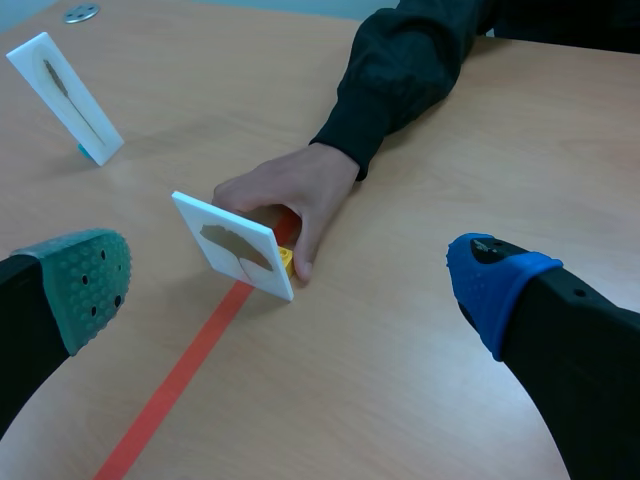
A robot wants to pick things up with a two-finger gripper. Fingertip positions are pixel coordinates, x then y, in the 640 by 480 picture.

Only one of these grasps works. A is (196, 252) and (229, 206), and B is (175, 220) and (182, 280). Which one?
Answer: A

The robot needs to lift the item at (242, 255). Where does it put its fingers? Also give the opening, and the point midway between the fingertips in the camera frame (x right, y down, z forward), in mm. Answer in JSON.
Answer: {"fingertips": [[199, 254], [238, 208]], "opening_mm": 50, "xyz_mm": [-85, -6, 312]}

